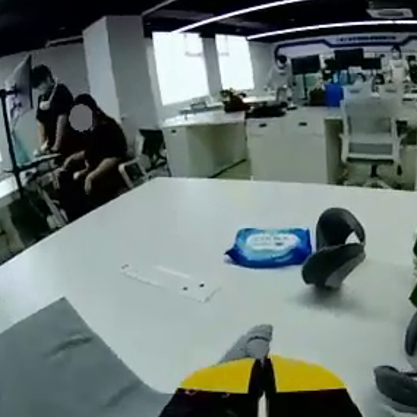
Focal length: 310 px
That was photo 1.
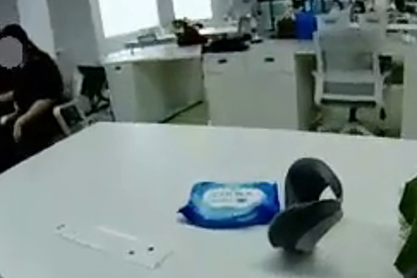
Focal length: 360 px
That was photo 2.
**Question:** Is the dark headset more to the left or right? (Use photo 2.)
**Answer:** right

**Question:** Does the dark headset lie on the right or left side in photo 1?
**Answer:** right

